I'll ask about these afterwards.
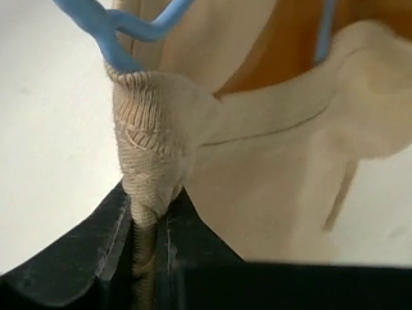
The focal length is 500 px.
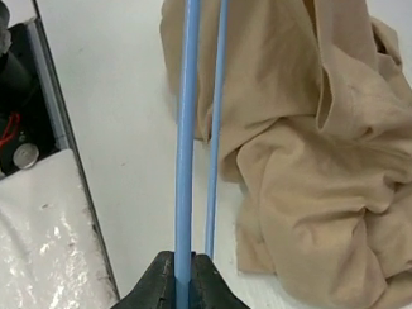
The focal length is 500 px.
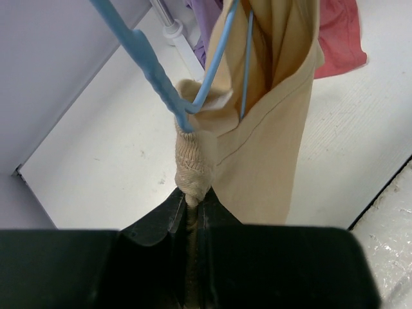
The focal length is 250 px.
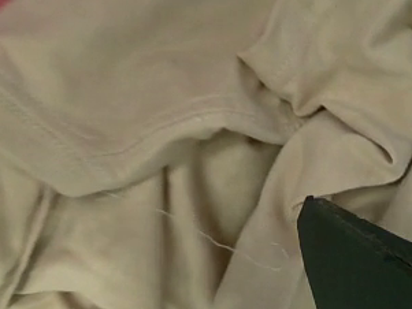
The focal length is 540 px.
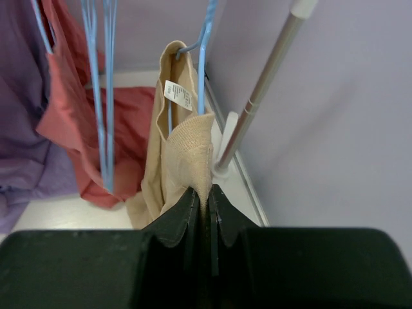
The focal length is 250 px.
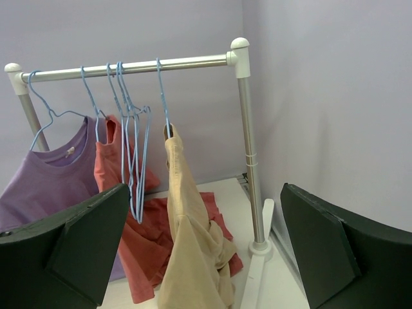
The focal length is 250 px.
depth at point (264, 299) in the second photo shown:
413 millimeters
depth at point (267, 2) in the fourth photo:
208 millimeters
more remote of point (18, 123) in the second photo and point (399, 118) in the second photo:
point (18, 123) in the second photo
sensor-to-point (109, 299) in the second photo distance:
442 millimeters
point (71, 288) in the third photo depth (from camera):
30 millimeters
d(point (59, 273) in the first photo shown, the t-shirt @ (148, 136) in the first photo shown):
37 millimeters
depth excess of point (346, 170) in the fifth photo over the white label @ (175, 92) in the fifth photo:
215 millimeters
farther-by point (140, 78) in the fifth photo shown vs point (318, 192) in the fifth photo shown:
257 millimeters
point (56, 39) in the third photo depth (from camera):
599 millimeters
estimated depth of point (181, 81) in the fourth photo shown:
202 millimeters
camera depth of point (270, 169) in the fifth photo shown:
617 millimeters
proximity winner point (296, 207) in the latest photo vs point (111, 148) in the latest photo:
point (296, 207) in the latest photo
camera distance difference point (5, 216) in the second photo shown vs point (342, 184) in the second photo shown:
138 millimeters
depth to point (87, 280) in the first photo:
73 millimeters
